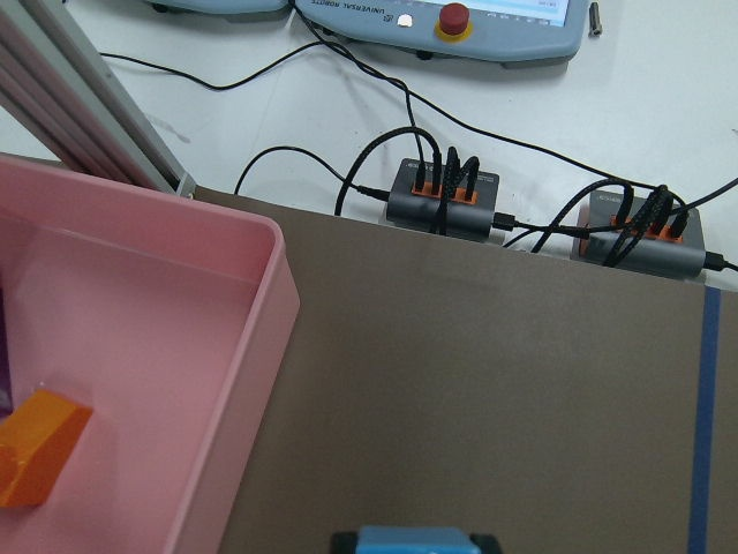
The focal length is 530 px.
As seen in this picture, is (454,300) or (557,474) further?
(454,300)

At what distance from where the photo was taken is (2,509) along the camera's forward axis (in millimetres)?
335

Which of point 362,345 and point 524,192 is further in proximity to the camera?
point 524,192

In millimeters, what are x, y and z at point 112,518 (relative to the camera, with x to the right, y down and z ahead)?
(-159, 151, 329)

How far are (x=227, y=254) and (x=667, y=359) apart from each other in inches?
11.40

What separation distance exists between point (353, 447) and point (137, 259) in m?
0.206

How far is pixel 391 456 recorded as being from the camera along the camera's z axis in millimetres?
333

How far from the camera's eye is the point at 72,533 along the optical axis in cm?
32.8

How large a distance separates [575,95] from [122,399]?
0.495m

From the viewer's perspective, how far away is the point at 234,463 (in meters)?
0.300

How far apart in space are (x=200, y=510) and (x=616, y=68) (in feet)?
1.815

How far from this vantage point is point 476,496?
32.2 centimetres

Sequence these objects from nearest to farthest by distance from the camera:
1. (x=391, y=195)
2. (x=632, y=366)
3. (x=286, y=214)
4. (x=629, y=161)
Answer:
1. (x=632, y=366)
2. (x=286, y=214)
3. (x=391, y=195)
4. (x=629, y=161)

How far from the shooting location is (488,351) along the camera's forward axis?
352 mm

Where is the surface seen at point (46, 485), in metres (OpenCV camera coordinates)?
(-0.201, 0.131, 0.330)

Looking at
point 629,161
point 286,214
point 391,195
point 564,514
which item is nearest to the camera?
point 564,514

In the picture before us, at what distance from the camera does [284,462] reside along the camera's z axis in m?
0.335

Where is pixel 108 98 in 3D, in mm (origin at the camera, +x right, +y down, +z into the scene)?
(-141, -95, 288)

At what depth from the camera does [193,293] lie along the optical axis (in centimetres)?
37.6

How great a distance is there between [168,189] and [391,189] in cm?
22.1

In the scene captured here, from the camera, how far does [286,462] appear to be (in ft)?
1.100

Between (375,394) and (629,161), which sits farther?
(629,161)

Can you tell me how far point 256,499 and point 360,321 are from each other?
0.129 metres
